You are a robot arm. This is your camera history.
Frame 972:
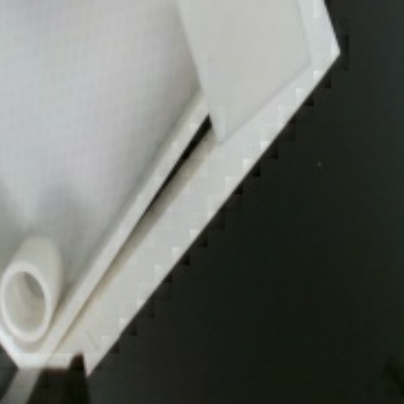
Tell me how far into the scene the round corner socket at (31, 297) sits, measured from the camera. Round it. 0.25 m
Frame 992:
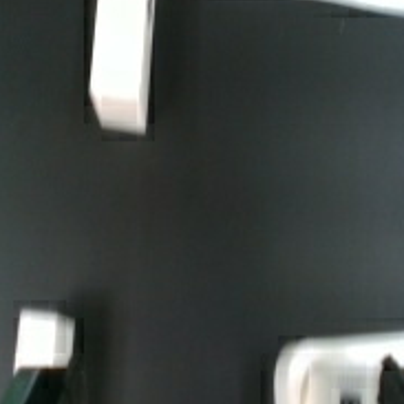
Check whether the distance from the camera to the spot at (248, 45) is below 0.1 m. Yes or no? no
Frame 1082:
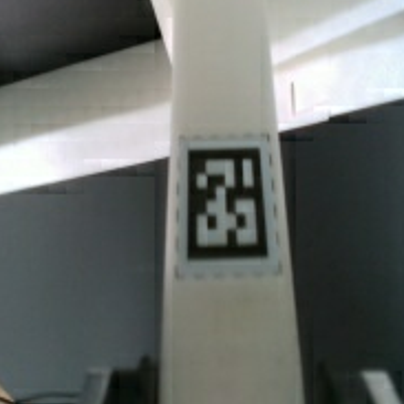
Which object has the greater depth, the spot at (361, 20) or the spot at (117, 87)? the spot at (117, 87)
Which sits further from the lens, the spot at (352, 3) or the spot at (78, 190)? the spot at (78, 190)
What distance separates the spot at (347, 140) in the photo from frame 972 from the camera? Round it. 0.24 m
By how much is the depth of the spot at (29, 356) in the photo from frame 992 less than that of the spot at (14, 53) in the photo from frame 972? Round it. 0.03 m
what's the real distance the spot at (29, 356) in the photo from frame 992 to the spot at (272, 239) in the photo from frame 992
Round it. 0.15 m
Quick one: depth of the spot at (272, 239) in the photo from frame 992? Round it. 0.23 m
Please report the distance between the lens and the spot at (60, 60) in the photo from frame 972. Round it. 0.22 m
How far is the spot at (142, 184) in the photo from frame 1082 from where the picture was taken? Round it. 0.25 m
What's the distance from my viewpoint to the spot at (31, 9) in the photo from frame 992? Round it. 0.25 m
